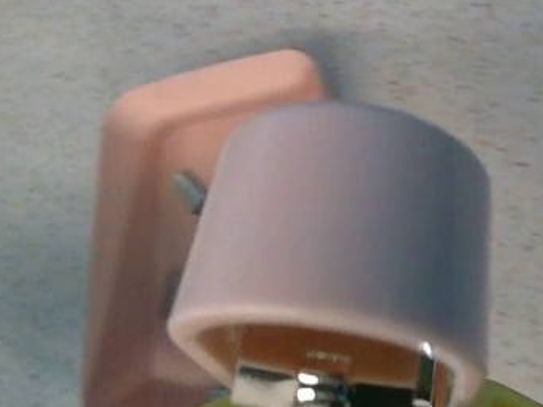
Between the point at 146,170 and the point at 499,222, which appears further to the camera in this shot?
the point at 146,170

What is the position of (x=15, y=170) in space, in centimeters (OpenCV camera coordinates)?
(-17.0, -2.3, 44.2)

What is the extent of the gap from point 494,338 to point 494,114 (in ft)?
0.344

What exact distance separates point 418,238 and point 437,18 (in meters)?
0.283

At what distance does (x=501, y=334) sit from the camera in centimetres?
26.1

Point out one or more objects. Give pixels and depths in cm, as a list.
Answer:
- pink tray (141,282): 35.1 cm
- small pale lilac stapler (342,222): 5.9 cm

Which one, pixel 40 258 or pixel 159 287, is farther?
pixel 40 258

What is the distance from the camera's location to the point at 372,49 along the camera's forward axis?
0.328m

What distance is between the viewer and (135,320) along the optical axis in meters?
0.343

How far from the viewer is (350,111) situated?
0.066 meters

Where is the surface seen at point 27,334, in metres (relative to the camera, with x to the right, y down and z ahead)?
(-0.146, 0.079, 0.399)

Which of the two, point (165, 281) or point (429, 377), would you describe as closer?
point (429, 377)

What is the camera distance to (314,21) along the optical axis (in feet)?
1.153

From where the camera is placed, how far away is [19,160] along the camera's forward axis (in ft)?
1.450

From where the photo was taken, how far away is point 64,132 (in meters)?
0.429

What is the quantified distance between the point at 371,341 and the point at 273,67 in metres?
0.265

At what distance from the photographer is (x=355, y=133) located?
0.064 metres

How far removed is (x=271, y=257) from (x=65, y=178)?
38.2 cm
